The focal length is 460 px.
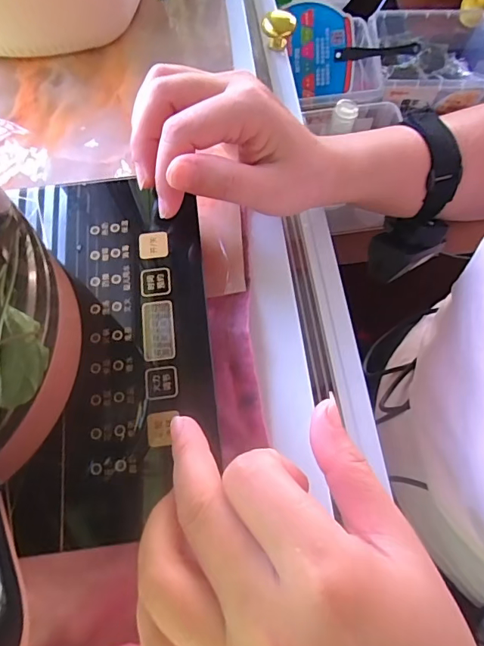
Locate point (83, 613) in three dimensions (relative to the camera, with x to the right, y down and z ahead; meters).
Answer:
(-0.072, 0.130, 0.216)

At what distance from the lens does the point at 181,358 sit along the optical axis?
8.68 inches

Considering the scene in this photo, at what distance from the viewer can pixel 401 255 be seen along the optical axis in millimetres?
326

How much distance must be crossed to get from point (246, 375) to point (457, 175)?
20.1 centimetres

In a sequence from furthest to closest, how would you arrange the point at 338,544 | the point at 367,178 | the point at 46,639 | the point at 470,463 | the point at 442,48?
the point at 442,48, the point at 367,178, the point at 470,463, the point at 46,639, the point at 338,544

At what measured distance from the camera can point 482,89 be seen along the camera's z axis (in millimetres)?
713

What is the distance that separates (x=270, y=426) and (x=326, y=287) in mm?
106

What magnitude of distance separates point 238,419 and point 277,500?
0.097 meters

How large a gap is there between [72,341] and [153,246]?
6.3cm

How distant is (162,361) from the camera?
0.220 metres

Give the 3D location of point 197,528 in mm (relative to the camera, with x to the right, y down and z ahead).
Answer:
(-14, 65, 150)

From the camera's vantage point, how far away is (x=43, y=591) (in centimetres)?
21.9

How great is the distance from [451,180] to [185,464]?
25.7 centimetres

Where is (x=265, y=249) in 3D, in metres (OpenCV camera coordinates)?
(0.014, -0.045, 0.271)

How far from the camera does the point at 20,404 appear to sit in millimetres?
167

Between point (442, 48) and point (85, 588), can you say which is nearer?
point (85, 588)

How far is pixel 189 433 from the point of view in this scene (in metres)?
0.185

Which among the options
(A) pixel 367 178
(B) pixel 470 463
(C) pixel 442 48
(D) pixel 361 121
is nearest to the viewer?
(B) pixel 470 463

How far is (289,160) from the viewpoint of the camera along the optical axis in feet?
0.721

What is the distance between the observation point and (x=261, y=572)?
0.139 metres

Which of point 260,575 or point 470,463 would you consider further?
point 470,463

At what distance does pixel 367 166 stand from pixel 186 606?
24.0 cm
